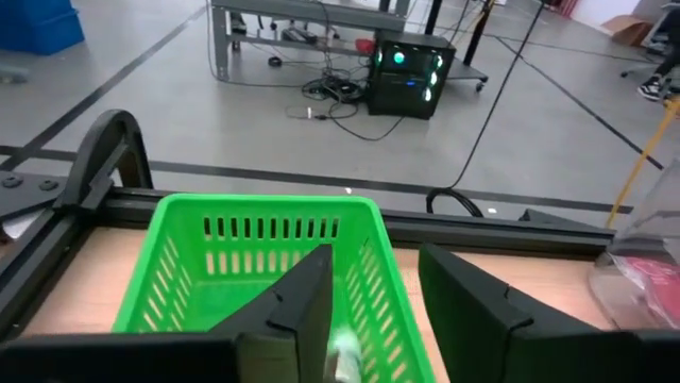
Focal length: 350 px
the surface at (339, 168) camera distance:
172 centimeters
distance camera to the surface at (368, 178):
169 centimeters
viewer distance to the surface at (588, 144):
238 centimeters
